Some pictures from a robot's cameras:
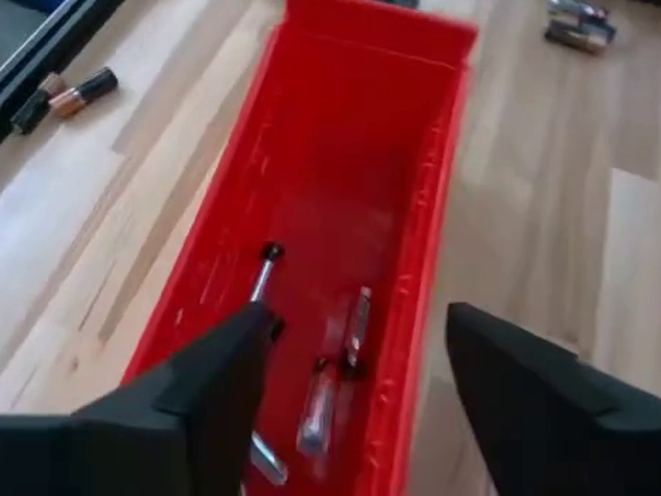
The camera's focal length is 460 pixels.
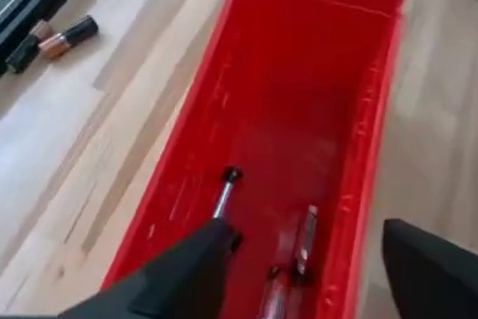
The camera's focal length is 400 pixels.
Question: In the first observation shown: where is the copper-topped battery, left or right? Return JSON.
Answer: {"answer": "left"}

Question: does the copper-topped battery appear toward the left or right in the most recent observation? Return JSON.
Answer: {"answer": "left"}

